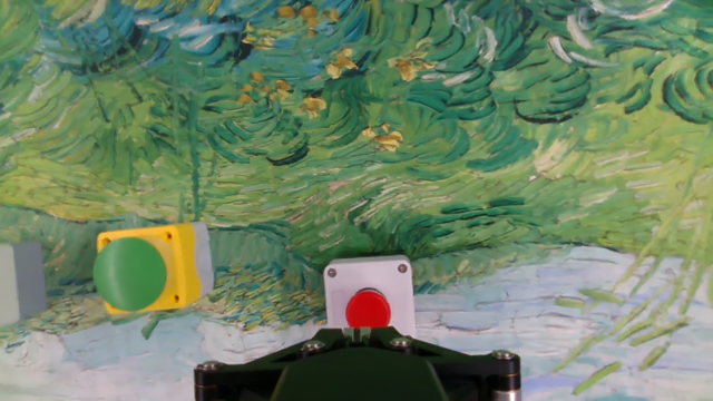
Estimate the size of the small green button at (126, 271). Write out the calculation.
Physical size ≈ 6.0 cm
Endpoints: (103, 248), (155, 300)
Apparent size = √((155 - 103)² + (300 - 248)²) = 74 px
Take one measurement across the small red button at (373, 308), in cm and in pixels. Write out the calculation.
Physical size ≈ 3.2 cm
Endpoints: (347, 308), (389, 308)
Apparent size = 389 - 347 = 42 px
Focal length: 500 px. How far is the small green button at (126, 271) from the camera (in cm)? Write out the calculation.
Distance = focal length · physical size / apparent size = 500 · 6.0 / 74 = 40.5 cm
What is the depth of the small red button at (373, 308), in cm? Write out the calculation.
Distance = focal length · physical size / apparent size = 500 · 3.2 / 42 = 38.1 cm
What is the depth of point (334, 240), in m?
0.482
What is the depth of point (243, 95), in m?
0.483
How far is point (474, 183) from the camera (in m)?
0.470
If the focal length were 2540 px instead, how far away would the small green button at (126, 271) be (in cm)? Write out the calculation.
Distance = focal length · physical size / apparent size = 2540 · 6.0 / 74 = 205.9 cm
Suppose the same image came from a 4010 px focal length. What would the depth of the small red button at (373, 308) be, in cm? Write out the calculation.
Distance = focal length · physical size / apparent size = 4010 · 3.2 / 42 = 305.5 cm
